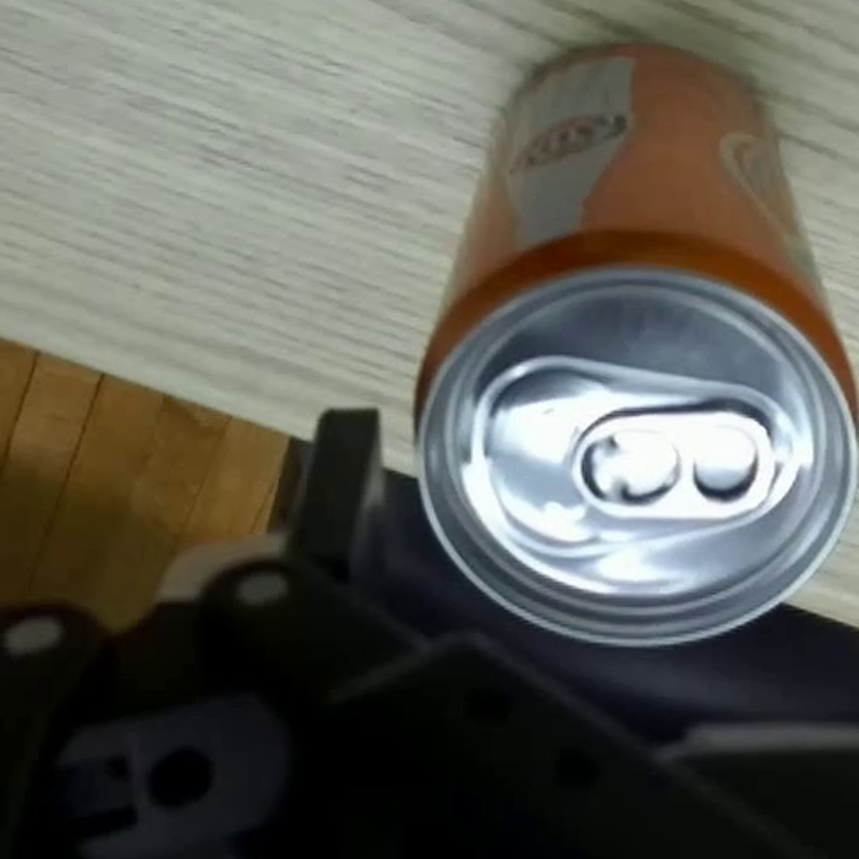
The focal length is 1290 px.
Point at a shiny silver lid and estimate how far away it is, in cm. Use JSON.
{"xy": [637, 422], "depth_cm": 15.6}
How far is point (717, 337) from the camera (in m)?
0.15
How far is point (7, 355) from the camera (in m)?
1.15
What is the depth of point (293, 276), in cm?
26.7
